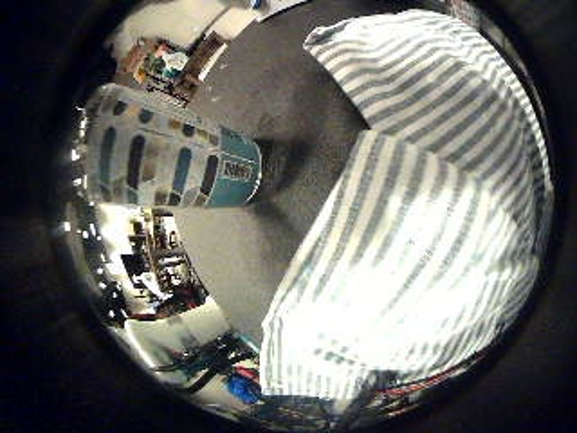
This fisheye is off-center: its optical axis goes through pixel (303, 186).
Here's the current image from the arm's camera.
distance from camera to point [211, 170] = 0.072 m
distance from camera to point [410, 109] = 0.066 m
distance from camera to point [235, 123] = 0.146 m
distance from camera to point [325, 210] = 0.081 m
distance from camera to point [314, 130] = 0.098 m
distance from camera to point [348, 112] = 0.088 m
